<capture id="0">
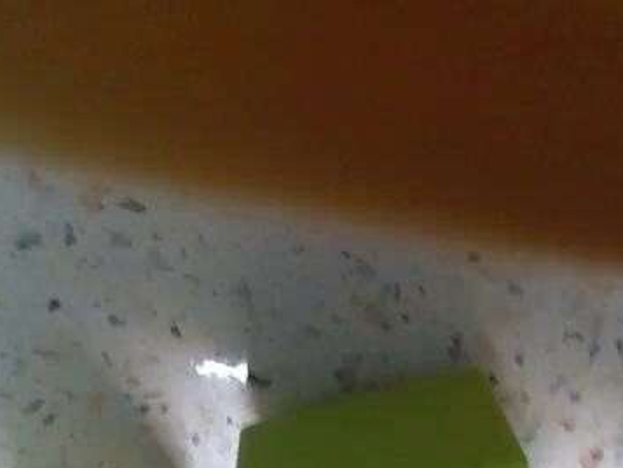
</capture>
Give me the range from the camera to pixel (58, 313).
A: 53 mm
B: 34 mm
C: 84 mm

C: 84 mm

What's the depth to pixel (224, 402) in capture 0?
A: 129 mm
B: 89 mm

B: 89 mm

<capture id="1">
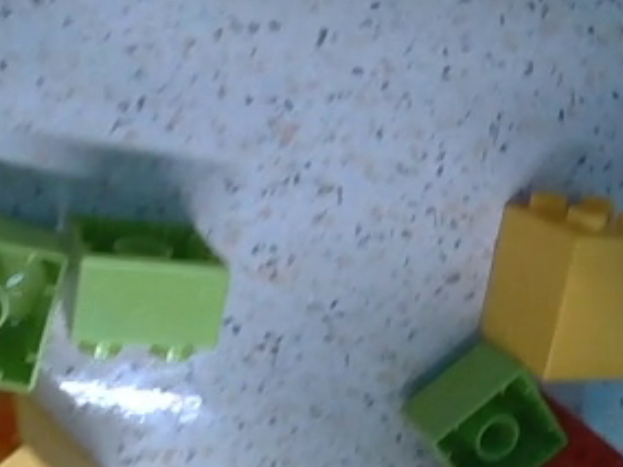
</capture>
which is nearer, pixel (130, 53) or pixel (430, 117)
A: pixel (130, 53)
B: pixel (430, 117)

A: pixel (130, 53)

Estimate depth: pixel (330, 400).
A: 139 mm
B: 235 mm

B: 235 mm

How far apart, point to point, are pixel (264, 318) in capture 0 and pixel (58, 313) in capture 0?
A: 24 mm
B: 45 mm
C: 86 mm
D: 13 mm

A: 24 mm

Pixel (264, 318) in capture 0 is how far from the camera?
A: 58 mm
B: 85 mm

B: 85 mm

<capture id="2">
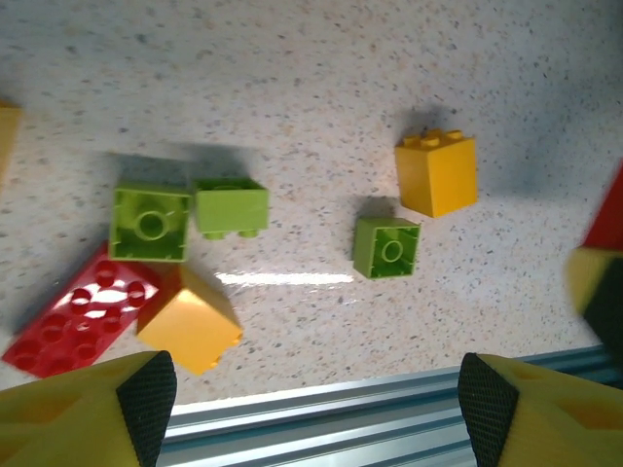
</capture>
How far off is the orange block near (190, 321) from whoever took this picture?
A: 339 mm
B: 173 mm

B: 173 mm

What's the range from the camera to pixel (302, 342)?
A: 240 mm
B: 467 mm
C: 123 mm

A: 240 mm

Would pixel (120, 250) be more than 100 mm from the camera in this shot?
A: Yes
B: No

A: Yes

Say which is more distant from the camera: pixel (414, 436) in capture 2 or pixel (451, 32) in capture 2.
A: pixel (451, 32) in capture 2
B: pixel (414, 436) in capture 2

B: pixel (414, 436) in capture 2

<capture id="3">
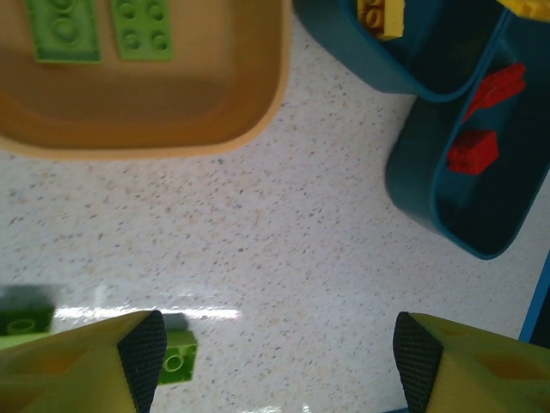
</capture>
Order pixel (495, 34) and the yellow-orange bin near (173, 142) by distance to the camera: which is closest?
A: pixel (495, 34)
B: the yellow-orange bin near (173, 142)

B: the yellow-orange bin near (173, 142)

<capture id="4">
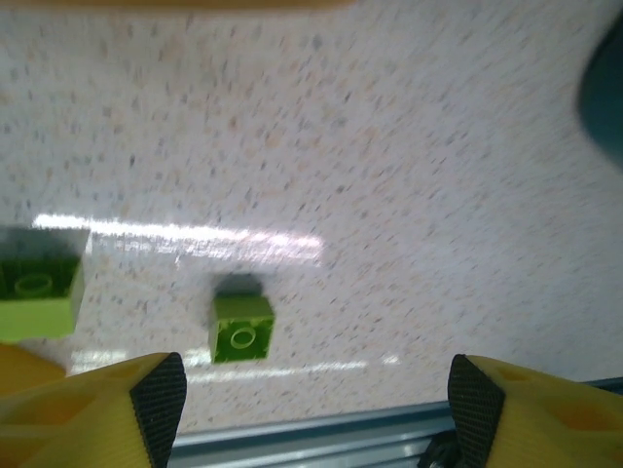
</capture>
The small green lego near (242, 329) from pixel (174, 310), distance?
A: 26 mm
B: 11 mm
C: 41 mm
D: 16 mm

C: 41 mm

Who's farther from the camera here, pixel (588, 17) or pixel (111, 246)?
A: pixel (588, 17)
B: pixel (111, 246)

A: pixel (588, 17)

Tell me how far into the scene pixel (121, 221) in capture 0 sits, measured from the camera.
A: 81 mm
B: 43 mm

A: 81 mm

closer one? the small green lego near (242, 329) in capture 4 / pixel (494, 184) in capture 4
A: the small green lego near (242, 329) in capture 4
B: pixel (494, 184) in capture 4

A: the small green lego near (242, 329) in capture 4

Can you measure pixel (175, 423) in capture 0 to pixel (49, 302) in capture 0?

22 mm

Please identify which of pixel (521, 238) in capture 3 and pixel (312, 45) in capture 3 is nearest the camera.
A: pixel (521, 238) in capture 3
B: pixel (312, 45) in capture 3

B: pixel (312, 45) in capture 3

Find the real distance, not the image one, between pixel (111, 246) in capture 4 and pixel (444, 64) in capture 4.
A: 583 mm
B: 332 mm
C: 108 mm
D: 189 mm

D: 189 mm

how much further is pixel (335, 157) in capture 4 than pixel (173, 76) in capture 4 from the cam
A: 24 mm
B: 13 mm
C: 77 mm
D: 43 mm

D: 43 mm

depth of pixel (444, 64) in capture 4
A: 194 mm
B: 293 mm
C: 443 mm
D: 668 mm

A: 194 mm

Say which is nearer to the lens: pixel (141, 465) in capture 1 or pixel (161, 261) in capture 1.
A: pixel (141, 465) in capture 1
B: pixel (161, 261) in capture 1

B: pixel (161, 261) in capture 1

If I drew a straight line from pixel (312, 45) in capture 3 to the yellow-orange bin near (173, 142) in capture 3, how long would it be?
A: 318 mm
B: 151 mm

B: 151 mm

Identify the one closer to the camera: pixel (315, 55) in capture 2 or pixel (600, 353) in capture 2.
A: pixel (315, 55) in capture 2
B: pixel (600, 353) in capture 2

A: pixel (315, 55) in capture 2

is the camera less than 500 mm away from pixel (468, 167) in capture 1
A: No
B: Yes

B: Yes

